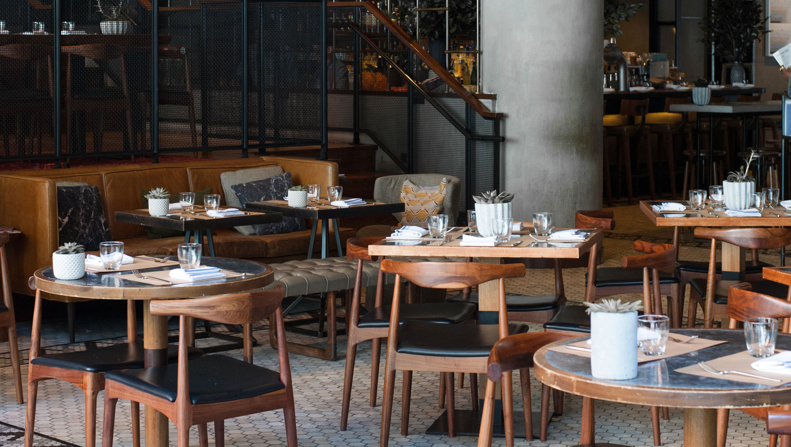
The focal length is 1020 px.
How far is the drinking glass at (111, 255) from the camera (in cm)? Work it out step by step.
Edge pixels: (111, 241), (111, 269)
Physical span: about 10.3 cm
Span in the image = 269 - 241 = 28 px
Distance from the camera = focal length * physical span / span in the image = 1020 * 10.3 / 28 = 375.2 cm
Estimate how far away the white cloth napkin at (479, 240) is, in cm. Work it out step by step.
Edge pixels: (461, 240), (499, 241)
Physical span: about 15.3 cm
Span in the image = sqrt((499 - 461)^2 + (241 - 240)^2) = 38 px
Distance from the camera = focal length * physical span / span in the image = 1020 * 15.3 / 38 = 410.7 cm
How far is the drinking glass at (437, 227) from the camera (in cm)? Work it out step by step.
Edge pixels: (438, 214), (438, 237)
Physical span: about 9.9 cm
Span in the image = 237 - 214 = 23 px
Distance from the camera = focal length * physical span / span in the image = 1020 * 9.9 / 23 = 439.0 cm
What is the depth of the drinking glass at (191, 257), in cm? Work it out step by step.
Edge pixels: (189, 242), (189, 269)
Physical span: about 9.5 cm
Span in the image = 269 - 242 = 27 px
Distance from the camera = focal length * physical span / span in the image = 1020 * 9.5 / 27 = 358.9 cm
